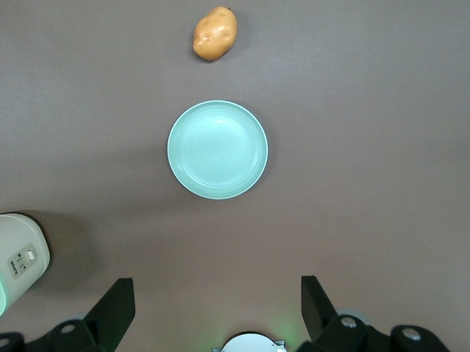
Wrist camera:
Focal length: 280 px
Return the name of the smaller real object: the potato or the pale green plate at pixel (217,142).

The potato.

Toward the potato in the image: is the pale green plate at pixel (217,142) moved up or down?

Up.

